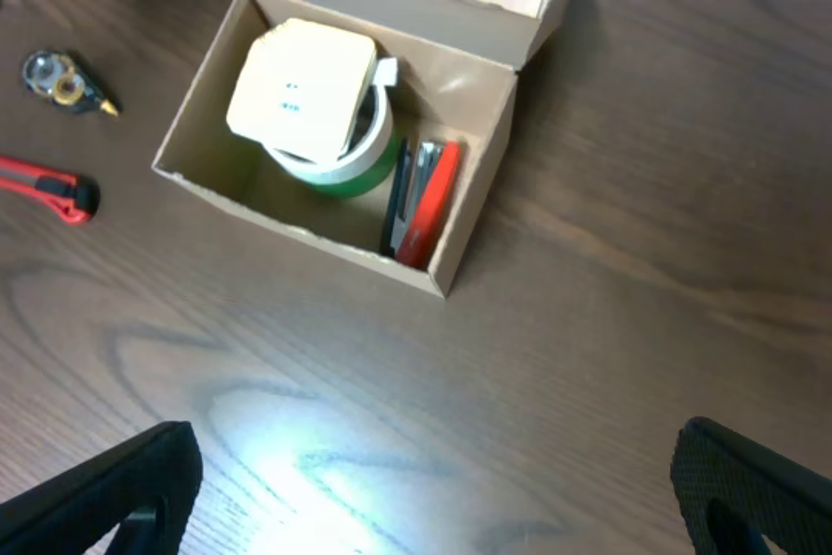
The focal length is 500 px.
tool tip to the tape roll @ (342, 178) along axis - 0.264m
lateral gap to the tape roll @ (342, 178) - Left 0.063m
